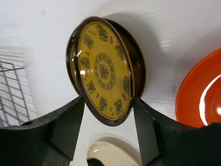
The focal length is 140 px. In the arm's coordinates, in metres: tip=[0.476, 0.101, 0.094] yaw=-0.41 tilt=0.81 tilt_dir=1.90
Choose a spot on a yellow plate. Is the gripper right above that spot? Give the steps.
Yellow plate: pixel (103, 71)
Where the gripper would land: (126, 89)
Offset right in the image: about -0.045 m
Offset up in the image: about 0.016 m
Image right, in the arm's axes = (cos(yaw), sin(yaw)) = (cos(-0.41), sin(-0.41)) = (0.917, -0.399)
Image up, in the arm's axes = (-sin(yaw), cos(yaw)) = (0.399, 0.917)
Move = offset right * image right + offset up * image up = -0.045 * (0.917, -0.399) + 0.016 * (0.399, 0.917) = (-0.035, 0.033) m
Target = tip + move = (0.476, 0.101) + (-0.035, 0.033) = (0.441, 0.134) m
Length of the move = sqrt((-0.035)^2 + 0.033^2) = 0.048 m
Lined up (within 0.02 m)? 0.048 >= 0.02, so no
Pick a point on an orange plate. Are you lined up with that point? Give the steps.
Orange plate: pixel (203, 93)
Where the gripper would land: (126, 89)
Offset right in the image: about 0.084 m
Offset up in the image: about 0.004 m
Image right, in the arm's axes = (cos(yaw), sin(yaw)) = (cos(-0.41), sin(-0.41)) = (0.917, -0.399)
Image up, in the arm's axes = (-sin(yaw), cos(yaw)) = (0.399, 0.917)
Move = offset right * image right + offset up * image up = 0.084 * (0.917, -0.399) + 0.004 * (0.399, 0.917) = (0.079, -0.030) m
Target = tip + move = (0.476, 0.101) + (0.079, -0.030) = (0.555, 0.071) m
Length of the move = sqrt(0.079^2 + (-0.030)^2) = 0.085 m
Lined up (within 0.02 m)? 0.085 >= 0.02, so no
